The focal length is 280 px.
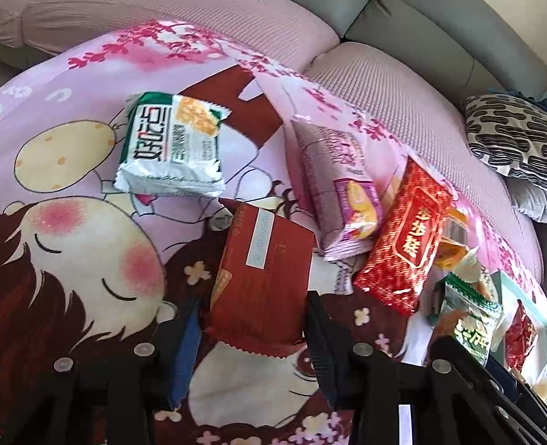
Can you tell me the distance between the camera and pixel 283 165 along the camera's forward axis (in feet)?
0.639

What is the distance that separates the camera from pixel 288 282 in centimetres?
11.5

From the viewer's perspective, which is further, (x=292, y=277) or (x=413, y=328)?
(x=413, y=328)

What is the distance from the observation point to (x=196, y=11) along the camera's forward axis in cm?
37.1

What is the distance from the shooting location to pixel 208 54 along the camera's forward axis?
0.248 meters

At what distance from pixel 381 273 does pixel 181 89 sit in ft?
0.676

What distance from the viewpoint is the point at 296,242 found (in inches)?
5.03

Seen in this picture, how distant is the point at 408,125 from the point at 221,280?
0.405 meters

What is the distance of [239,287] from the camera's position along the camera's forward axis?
0.109 metres

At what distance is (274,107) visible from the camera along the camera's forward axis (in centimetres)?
23.2

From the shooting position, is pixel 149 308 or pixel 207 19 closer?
pixel 149 308

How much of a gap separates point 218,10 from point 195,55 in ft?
0.946

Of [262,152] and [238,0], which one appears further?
[238,0]

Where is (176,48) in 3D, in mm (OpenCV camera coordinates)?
(-97, -183, 233)

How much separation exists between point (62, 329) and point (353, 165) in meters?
0.203

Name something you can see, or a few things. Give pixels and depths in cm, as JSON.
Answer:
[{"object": "white-and-green packet", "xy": [173, 148], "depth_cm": 13.1}, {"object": "purple cake packet", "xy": [340, 193], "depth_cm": 17.3}, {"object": "long red packet", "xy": [407, 243], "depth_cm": 18.5}, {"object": "pink cartoon blanket", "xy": [27, 278], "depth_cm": 9.2}, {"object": "dark red biscuit packet", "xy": [260, 278], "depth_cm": 11.3}]

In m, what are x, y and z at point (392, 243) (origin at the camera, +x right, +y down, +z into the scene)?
(0.085, 0.014, 0.183)

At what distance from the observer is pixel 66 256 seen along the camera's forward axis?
107 millimetres
